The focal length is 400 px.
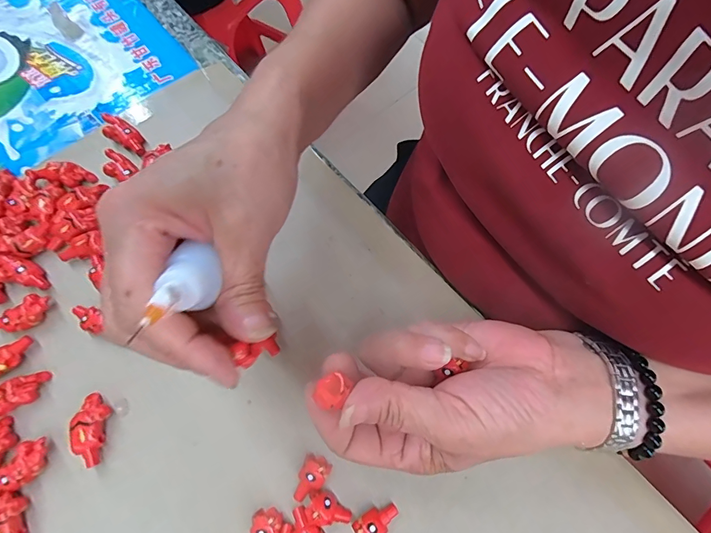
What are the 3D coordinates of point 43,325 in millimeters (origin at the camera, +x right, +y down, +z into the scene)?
(-211, 40, 299)

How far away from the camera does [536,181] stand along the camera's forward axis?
19.1cm

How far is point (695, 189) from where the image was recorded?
0.467ft

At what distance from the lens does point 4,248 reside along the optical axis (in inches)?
12.19

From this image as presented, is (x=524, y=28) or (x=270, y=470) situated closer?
(x=524, y=28)

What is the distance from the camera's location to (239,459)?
0.830 ft

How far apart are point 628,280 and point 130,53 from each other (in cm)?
43.6

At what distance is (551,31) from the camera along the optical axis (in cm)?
16.8

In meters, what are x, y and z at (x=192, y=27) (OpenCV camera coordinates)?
(-0.153, -0.228, 0.403)

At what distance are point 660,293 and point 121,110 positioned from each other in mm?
410

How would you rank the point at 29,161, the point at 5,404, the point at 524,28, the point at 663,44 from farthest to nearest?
the point at 29,161
the point at 5,404
the point at 524,28
the point at 663,44

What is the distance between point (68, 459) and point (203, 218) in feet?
0.67

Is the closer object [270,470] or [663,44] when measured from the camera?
[663,44]

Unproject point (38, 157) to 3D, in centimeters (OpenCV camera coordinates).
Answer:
(-25.1, -8.7, 35.1)

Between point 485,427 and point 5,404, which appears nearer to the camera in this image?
point 485,427

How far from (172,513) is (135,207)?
0.639 feet

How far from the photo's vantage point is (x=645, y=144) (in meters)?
0.15

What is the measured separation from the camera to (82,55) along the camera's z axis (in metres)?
0.39

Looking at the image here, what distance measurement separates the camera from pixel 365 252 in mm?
310

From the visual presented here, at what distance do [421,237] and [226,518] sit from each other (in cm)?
22.2

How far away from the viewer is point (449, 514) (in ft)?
0.76

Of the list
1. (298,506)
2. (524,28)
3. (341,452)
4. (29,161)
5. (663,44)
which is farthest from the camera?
(29,161)

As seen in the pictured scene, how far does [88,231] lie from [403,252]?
0.23 metres
